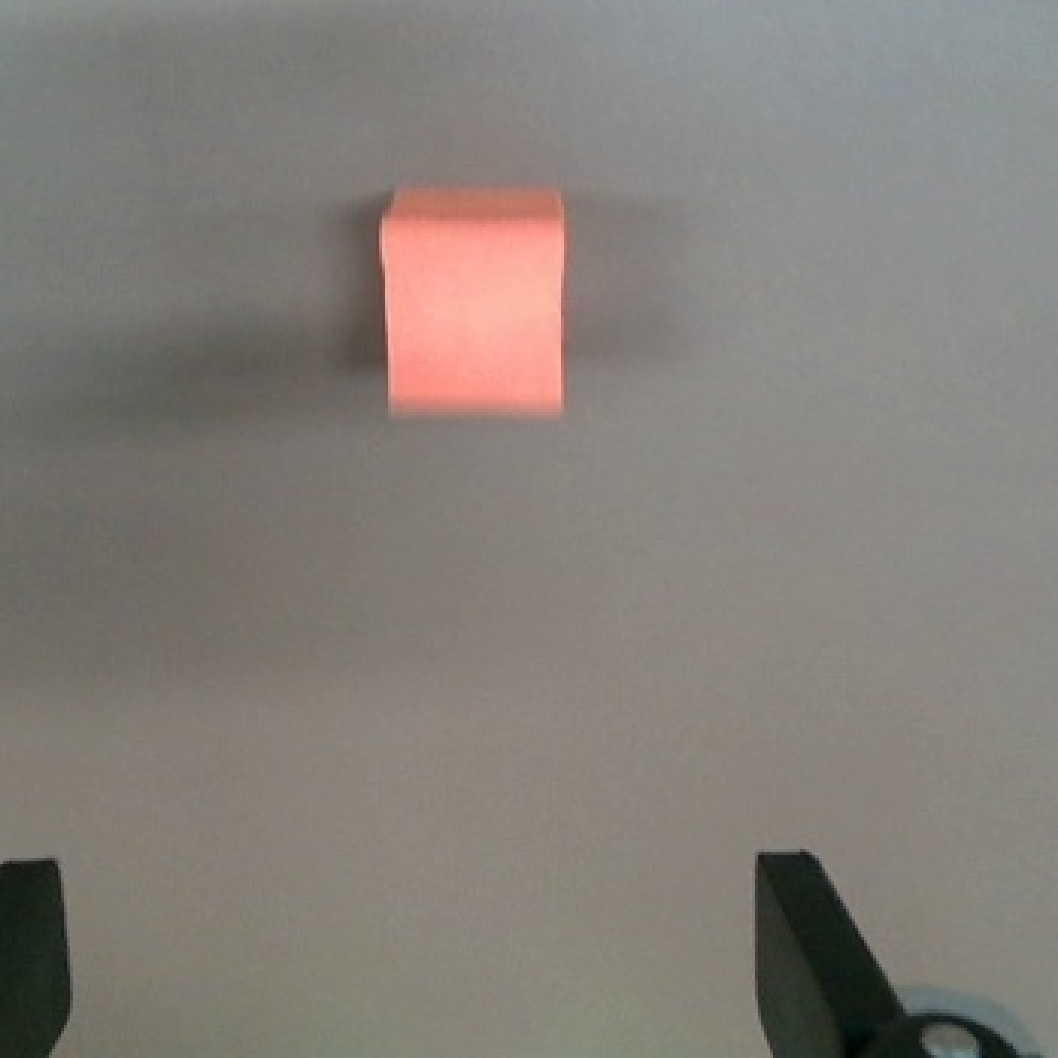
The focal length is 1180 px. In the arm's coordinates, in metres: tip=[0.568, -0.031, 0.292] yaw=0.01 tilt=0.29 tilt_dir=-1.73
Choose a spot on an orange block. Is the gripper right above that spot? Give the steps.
Orange block: pixel (471, 259)
Where the gripper would land: (483, 338)
Error right in the image ≈ -0.004 m
Error up in the image ≈ 0.027 m
Image right, in the arm's axes = (cos(yaw), sin(yaw)) = (cos(0.01), sin(0.01)) = (1.000, 0.010)
Image up, in the arm's axes = (-sin(yaw), cos(yaw)) = (-0.010, 1.000)
Move = error right · image right + error up · image up = -0.004 · (1.000, 0.010) + 0.027 · (-0.010, 1.000) = (-0.004, 0.027) m
Target = tip + move = (0.568, -0.031) + (-0.004, 0.027) = (0.564, -0.004) m
Distance to move = √((-0.004)² + 0.027²) = 0.027 m
Lined up (within 0.02 m)? 0.027 ≥ 0.02, so no
